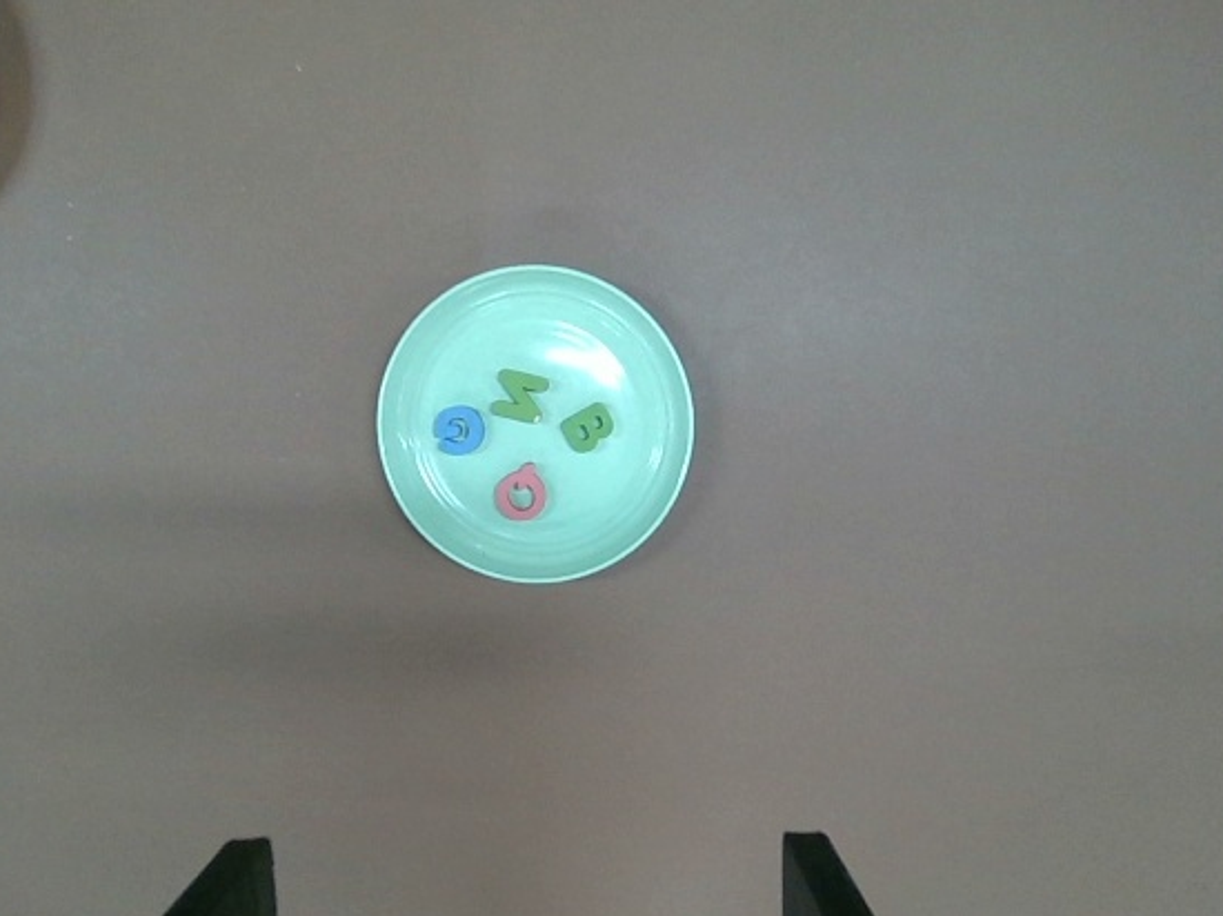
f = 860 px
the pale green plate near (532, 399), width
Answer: That'd be about 0.198 m.
